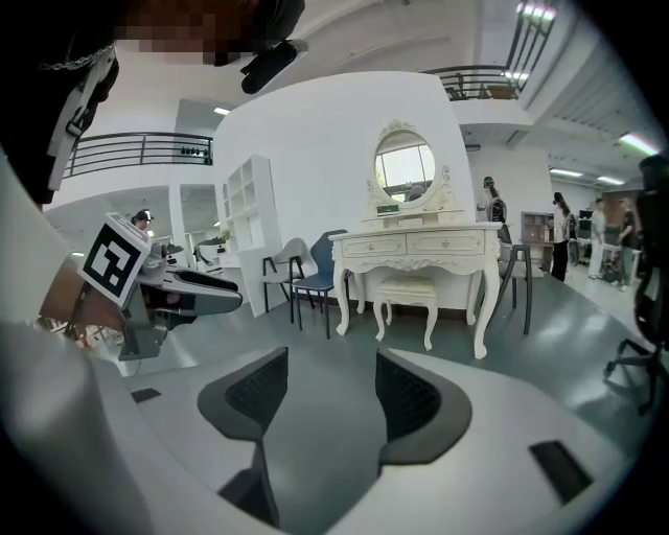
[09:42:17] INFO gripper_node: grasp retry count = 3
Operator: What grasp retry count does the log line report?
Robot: 3
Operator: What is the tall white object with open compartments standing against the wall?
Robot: A shelving unit
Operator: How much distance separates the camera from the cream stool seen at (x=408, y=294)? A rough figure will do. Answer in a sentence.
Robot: The estimated depth of the cream stool seen at (x=408, y=294) from the camera is 0.63 metres.
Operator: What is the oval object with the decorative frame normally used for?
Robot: It is a mirror, used for looking at your own reflection.
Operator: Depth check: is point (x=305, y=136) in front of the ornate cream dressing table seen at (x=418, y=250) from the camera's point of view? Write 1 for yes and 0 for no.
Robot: 0
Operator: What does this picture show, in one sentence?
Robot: A fisheye view past a gripper's two dark jaws shows a large indoor space with an ornate dressing table against a white wall, some chairs, and people in the background.
